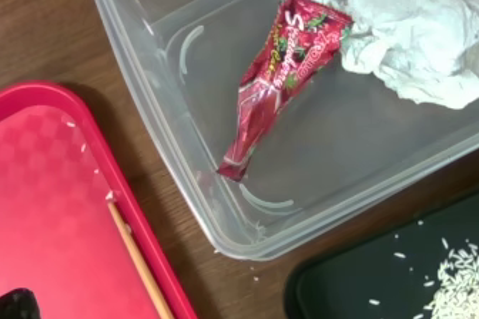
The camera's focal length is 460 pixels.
From the camera's view, which of the two is not the leftmost: the red snack wrapper seen at 311,26 or the white tissue seen at 428,43?
the white tissue
If the red snack wrapper seen at 311,26 were turned to face away from the white tissue seen at 428,43, which way would it face in the image, right or left?
left
